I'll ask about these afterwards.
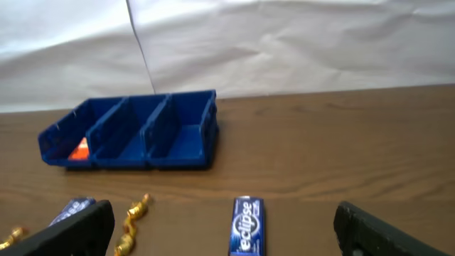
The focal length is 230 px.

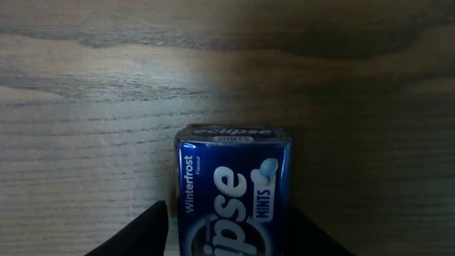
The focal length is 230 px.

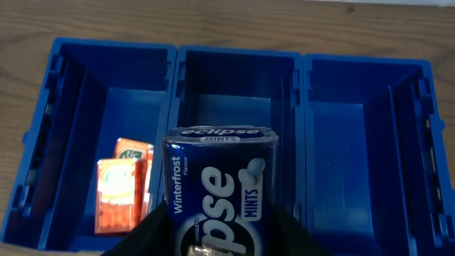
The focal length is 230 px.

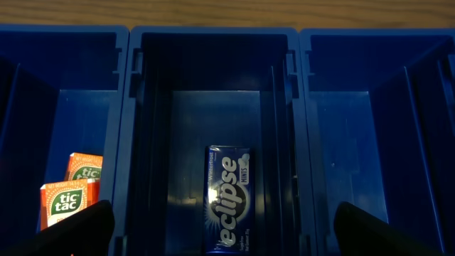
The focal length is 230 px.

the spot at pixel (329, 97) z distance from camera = 8.4 in.
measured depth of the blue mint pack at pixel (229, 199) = 6.6 in.
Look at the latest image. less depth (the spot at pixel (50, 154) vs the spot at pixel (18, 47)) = The spot at pixel (18, 47).
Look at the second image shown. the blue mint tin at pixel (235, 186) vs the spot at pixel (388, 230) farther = The spot at pixel (388, 230).
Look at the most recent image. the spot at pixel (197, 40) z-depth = 5.6 in.
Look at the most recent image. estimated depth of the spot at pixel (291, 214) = 5.2 in.
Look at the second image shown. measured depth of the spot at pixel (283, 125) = 3.8 in.
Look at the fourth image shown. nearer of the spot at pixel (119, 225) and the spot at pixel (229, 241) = The spot at pixel (119, 225).
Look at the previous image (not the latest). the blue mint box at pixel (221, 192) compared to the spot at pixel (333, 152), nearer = The blue mint box at pixel (221, 192).
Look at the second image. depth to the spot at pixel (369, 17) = 3.5 in.
